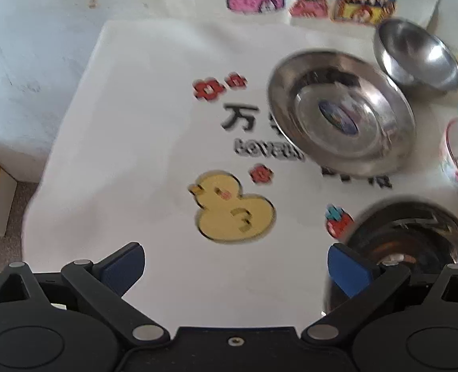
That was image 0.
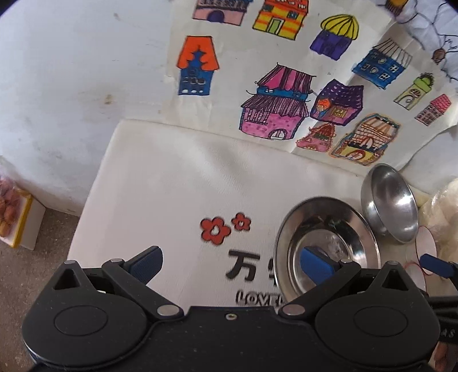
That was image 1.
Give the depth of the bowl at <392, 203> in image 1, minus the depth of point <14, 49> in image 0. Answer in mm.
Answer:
-107 millimeters.
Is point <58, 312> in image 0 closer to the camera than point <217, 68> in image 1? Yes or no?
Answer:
Yes.
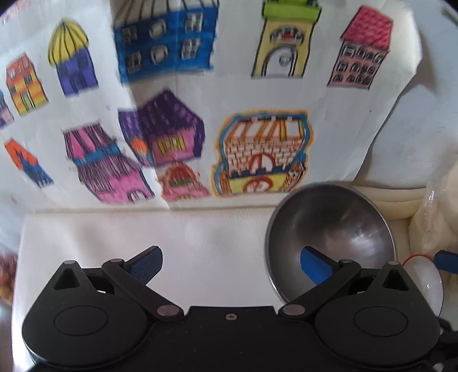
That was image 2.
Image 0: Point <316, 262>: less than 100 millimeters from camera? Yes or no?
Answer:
No.
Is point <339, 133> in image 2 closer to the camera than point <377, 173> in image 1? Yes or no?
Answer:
Yes.
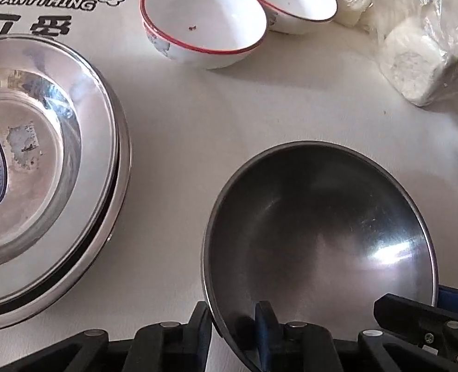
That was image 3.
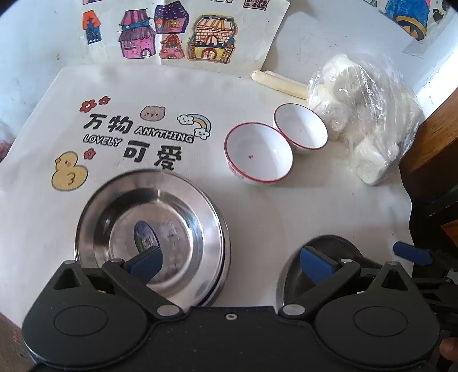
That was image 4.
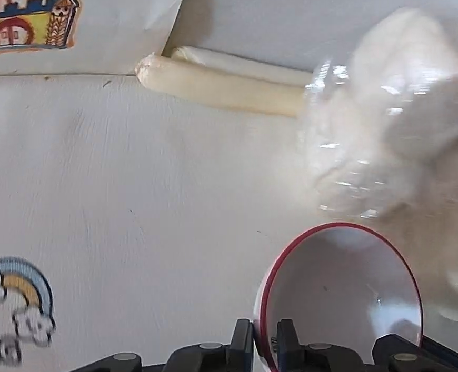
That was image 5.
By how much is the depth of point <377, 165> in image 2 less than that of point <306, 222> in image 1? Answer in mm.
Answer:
47 millimeters.
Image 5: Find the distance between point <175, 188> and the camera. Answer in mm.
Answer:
234 millimeters.
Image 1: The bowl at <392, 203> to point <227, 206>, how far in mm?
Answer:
254 millimeters.
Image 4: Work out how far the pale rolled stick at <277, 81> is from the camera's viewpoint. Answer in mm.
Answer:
339 millimeters.
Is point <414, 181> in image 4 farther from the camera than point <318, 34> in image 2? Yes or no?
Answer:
Yes.
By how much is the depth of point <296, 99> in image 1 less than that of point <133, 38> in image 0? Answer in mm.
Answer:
104 millimeters.
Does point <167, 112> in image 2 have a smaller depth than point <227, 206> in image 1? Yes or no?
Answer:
Yes.
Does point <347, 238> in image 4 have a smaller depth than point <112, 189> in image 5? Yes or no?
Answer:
No.
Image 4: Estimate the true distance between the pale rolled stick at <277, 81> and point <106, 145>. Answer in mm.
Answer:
302 millimeters.
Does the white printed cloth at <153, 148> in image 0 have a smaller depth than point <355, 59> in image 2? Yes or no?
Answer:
No.
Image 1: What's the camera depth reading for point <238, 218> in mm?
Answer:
234 millimeters.
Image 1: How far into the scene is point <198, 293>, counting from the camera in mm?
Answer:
191 millimeters.
